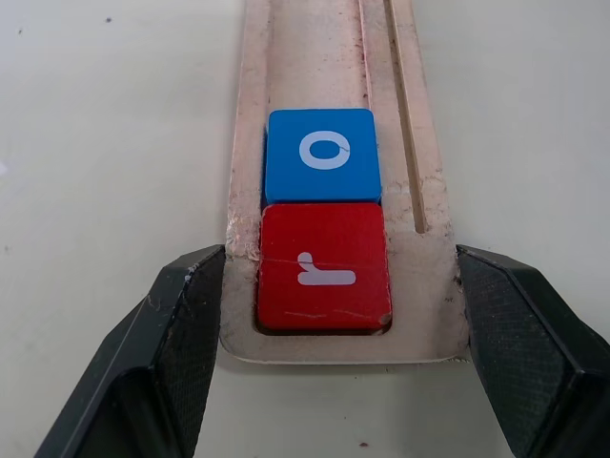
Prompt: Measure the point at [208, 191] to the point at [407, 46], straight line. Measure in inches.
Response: 3.3 in.

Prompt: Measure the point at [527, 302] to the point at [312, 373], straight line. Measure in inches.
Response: 2.0 in.

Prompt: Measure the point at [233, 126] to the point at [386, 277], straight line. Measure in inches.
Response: 2.7 in.

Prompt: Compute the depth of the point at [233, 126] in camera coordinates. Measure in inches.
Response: 4.8 in.

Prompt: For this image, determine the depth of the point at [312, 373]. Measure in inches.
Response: 3.7 in.

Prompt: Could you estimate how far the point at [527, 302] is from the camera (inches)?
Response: 2.7 in.

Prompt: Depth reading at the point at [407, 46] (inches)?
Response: 5.0 in.

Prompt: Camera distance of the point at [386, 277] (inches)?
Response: 3.6 in.

